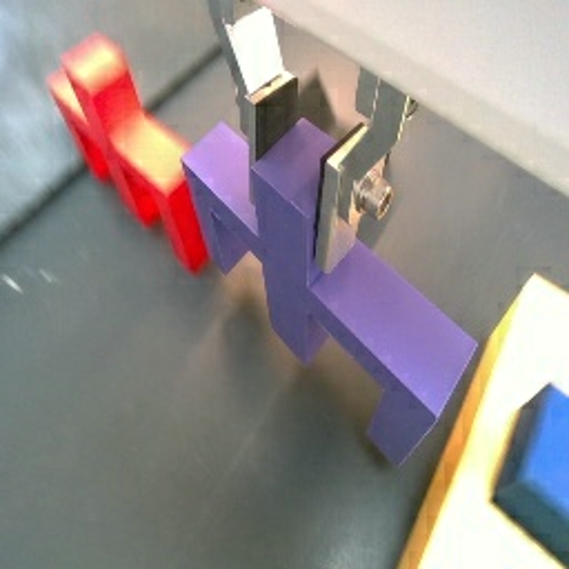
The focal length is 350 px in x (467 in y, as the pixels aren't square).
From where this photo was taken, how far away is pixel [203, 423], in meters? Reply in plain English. Close to 0.223 m.
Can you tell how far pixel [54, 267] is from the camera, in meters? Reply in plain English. It's 0.287 m away.
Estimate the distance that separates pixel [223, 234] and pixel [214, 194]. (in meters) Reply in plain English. Roughly 0.041 m in a straight line.
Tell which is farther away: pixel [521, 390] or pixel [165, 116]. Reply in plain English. It's pixel [165, 116].
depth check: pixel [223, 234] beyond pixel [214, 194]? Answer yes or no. Yes.
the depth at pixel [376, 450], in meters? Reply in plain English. Roughly 0.210 m from the viewpoint.
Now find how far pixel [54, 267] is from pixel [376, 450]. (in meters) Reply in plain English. About 0.272 m apart.
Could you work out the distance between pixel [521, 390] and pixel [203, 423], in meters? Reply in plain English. Straight line: 0.177 m.
